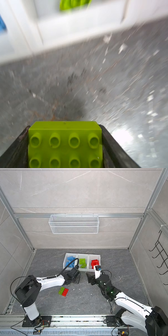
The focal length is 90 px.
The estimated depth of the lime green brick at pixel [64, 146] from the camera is 3.0 inches.
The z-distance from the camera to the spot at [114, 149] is 2.8 inches.
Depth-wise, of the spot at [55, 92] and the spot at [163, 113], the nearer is the spot at [55, 92].
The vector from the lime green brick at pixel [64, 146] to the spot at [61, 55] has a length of 4.0 inches.
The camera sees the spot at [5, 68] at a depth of 4.6 inches.
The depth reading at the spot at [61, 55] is 5.1 inches.
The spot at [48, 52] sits 5.0 inches from the camera.
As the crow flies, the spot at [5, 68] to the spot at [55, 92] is 3.2 inches.
